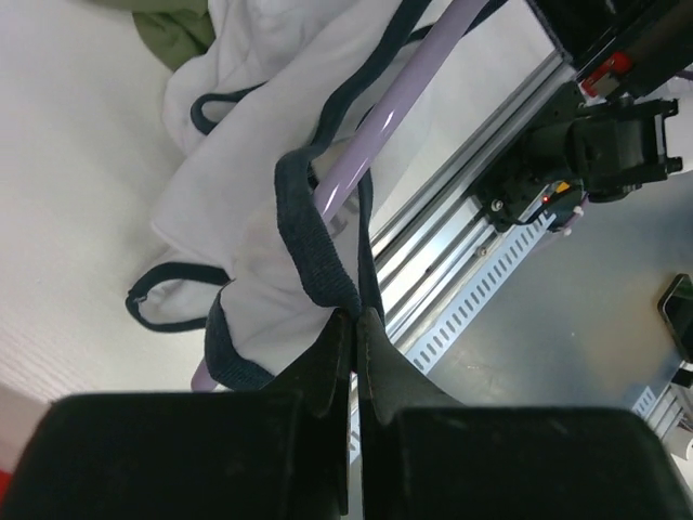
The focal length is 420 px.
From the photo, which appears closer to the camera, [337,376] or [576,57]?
[337,376]

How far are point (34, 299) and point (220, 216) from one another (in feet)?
0.520

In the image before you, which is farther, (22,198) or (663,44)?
(22,198)

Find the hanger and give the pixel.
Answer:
(363, 146)

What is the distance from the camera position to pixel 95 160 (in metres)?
0.313

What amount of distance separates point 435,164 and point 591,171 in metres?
0.145

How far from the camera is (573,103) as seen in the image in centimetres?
49.9

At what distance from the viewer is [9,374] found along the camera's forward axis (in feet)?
1.010

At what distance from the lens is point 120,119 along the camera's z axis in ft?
1.039

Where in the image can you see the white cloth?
(244, 206)

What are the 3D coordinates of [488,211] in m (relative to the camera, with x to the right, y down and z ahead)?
(0.152, -0.054, 0.470)

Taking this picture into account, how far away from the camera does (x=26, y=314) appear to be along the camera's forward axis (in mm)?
307

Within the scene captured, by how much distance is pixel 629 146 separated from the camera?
0.354 metres

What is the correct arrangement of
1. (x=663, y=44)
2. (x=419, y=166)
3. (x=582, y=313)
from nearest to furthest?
(x=663, y=44)
(x=419, y=166)
(x=582, y=313)

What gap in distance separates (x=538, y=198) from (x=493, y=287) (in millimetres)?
120

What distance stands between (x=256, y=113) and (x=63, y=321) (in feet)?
0.716

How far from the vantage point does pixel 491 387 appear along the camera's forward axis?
0.509m

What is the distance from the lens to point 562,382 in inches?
22.18

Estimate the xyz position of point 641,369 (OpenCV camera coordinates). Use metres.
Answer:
(0.442, 0.166, 0.638)
